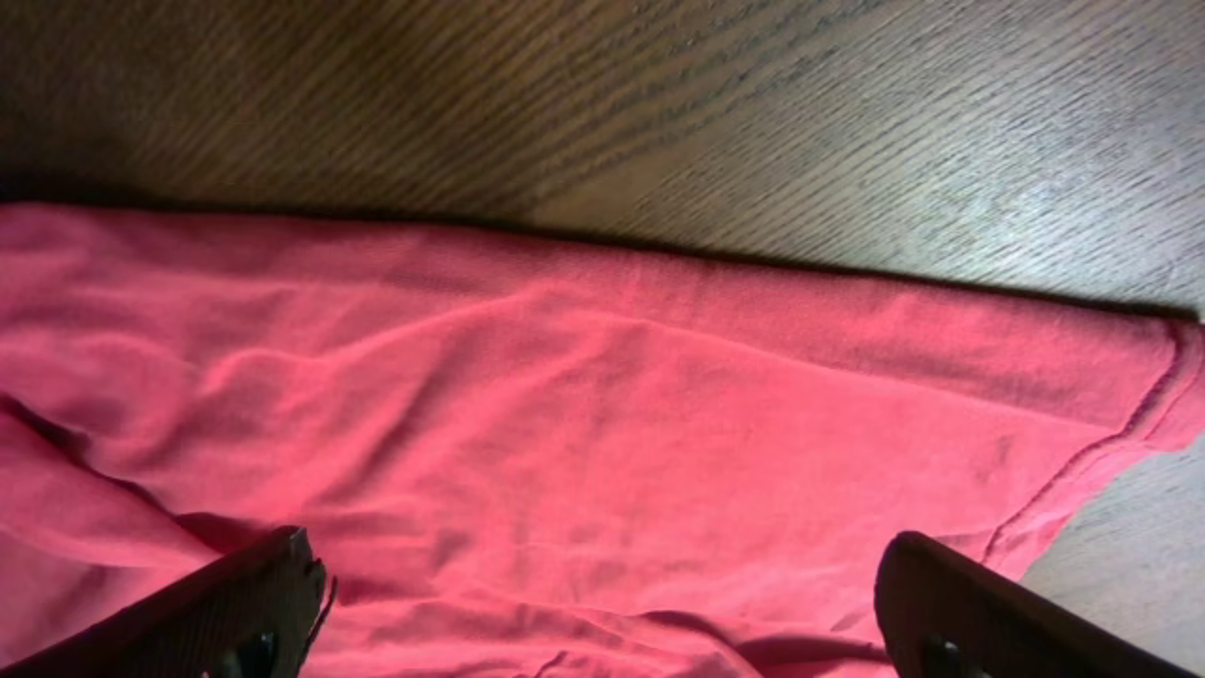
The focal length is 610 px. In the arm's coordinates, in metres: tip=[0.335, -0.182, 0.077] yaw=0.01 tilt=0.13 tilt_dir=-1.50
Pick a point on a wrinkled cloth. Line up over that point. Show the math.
Wrinkled cloth: pixel (599, 445)
Going straight down, the gripper lands at: (596, 301)
Error right in the picture ≈ 0.001 m
Error up in the picture ≈ -0.053 m
Picture right, in the arm's axes = (cos(yaw), sin(yaw)) = (cos(0.01), sin(0.01)) = (1.000, 0.010)
Picture up, in the arm's axes = (-sin(yaw), cos(yaw)) = (-0.010, 1.000)
Move = error right · picture right + error up · picture up = 0.001 · (1.000, 0.010) + (-0.053) · (-0.010, 1.000) = (0.002, -0.053) m
New position = tip + move = (0.335, -0.182) + (0.002, -0.053) = (0.337, -0.235) m
Length of the move = √(0.002² + (-0.053)²) = 0.053 m
Lined up before the move (within 0.02 m)? 0.053 ≥ 0.02, so no
